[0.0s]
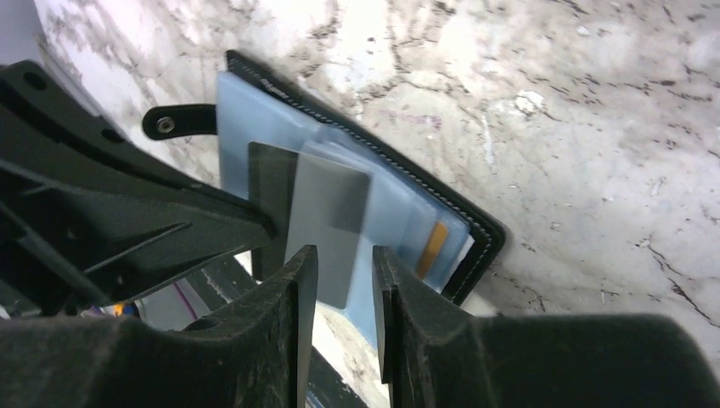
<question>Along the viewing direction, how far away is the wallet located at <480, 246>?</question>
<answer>126 mm.</answer>
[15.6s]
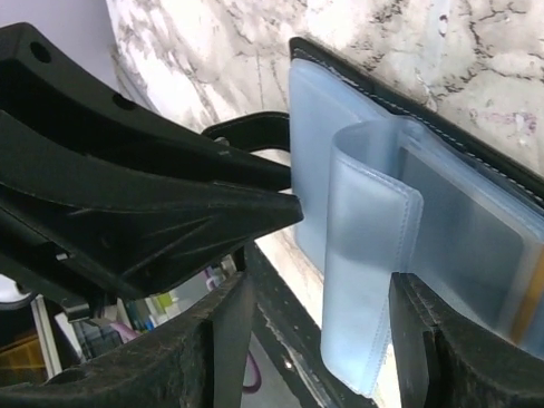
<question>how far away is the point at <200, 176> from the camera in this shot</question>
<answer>216 mm.</answer>
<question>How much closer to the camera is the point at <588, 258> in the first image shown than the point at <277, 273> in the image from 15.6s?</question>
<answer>236 mm.</answer>
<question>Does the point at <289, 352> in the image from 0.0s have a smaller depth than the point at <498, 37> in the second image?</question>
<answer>Yes.</answer>
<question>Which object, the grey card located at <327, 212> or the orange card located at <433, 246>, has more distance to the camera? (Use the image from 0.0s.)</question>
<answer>The grey card.</answer>
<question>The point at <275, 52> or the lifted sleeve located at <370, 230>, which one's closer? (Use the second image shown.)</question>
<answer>The lifted sleeve located at <370, 230>.</answer>
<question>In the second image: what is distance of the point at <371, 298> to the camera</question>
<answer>162 mm.</answer>
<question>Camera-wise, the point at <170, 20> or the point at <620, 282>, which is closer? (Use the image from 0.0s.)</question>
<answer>The point at <620, 282>.</answer>
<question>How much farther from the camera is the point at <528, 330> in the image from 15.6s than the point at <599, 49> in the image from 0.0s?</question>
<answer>30 mm.</answer>
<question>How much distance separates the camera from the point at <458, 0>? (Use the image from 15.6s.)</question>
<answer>124 mm.</answer>
